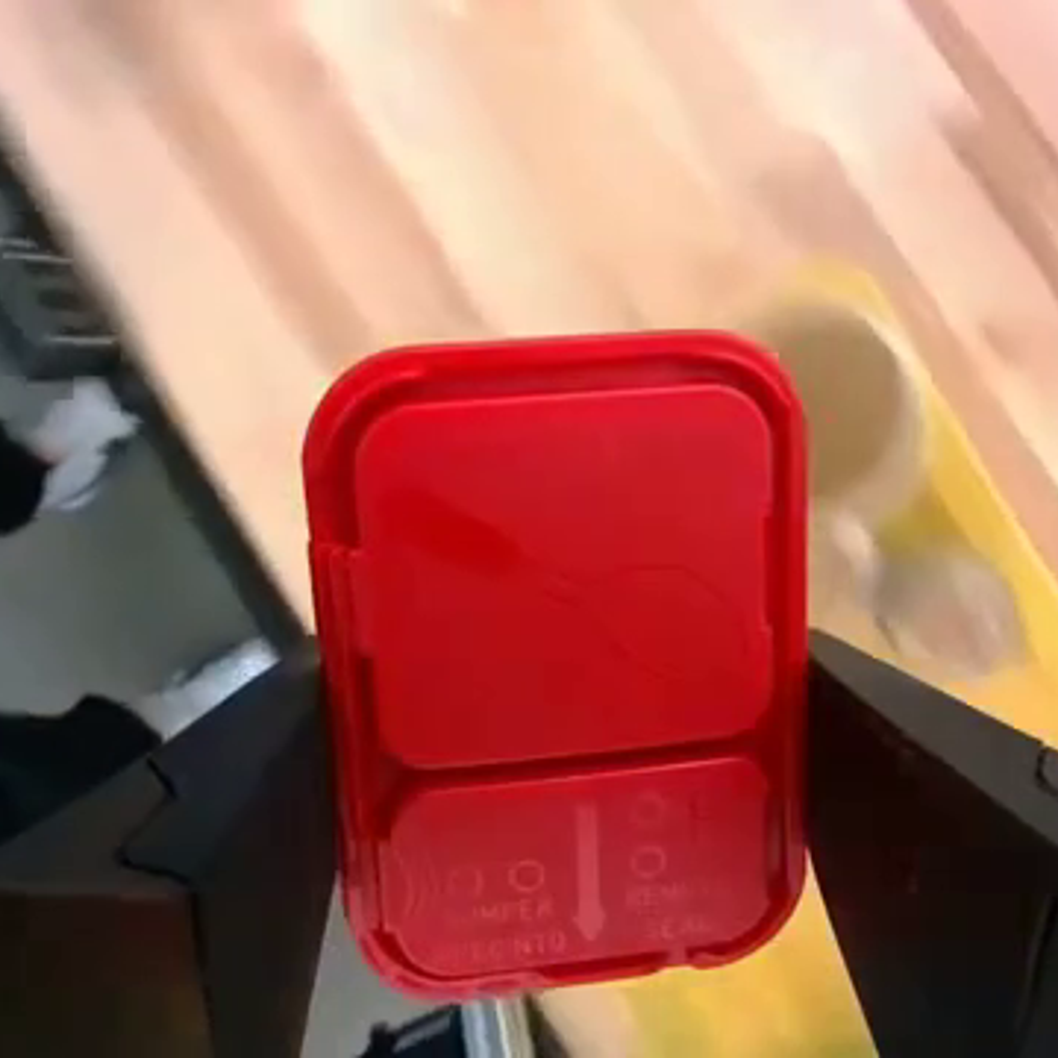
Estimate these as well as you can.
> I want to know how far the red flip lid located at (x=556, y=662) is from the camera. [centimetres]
Around 8.9 centimetres.
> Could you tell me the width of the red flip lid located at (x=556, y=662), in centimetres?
I'd say 4.6 centimetres.
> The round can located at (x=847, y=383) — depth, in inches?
Roughly 9.2 inches.
